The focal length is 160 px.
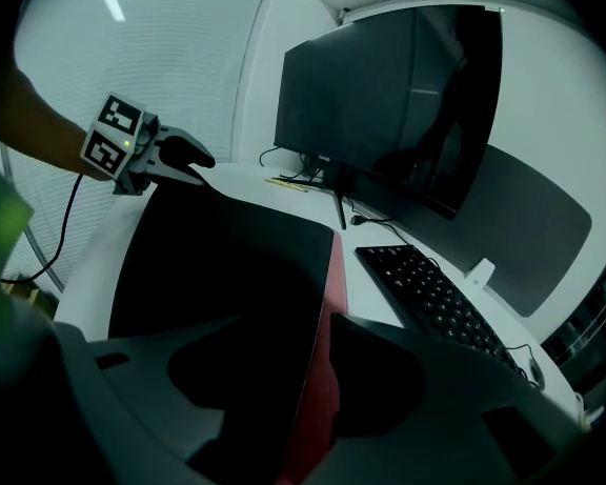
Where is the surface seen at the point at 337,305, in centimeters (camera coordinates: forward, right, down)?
(14.8, 3.3, 6.1)

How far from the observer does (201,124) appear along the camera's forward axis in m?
0.48

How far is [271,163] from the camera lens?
0.77m

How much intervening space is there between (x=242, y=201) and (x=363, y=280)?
23.7 centimetres

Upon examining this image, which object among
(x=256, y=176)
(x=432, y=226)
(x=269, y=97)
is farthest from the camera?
(x=269, y=97)

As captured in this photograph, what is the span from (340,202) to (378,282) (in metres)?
0.24

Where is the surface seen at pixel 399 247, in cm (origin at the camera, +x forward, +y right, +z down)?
(24.0, 15.8, 0.9)

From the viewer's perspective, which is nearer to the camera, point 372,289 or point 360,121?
point 372,289

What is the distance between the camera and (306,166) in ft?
1.94

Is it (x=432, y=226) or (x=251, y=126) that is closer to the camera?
(x=432, y=226)

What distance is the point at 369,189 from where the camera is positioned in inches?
16.25

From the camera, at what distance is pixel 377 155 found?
0.27 metres

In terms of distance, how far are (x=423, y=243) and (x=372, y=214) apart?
0.15m

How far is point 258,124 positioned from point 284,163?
9.67 inches

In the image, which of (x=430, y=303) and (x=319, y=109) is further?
(x=319, y=109)

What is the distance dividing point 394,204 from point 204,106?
2.520ft

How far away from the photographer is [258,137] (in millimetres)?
653

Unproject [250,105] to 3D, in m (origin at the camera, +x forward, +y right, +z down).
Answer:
(0.546, -0.224, -0.602)

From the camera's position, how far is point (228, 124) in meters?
0.55

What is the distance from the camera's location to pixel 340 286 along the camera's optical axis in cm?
16.9

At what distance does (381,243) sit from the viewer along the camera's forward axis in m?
0.28

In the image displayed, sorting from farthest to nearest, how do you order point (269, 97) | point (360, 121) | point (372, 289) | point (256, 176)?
point (269, 97) → point (256, 176) → point (360, 121) → point (372, 289)

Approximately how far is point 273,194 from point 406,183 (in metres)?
0.29
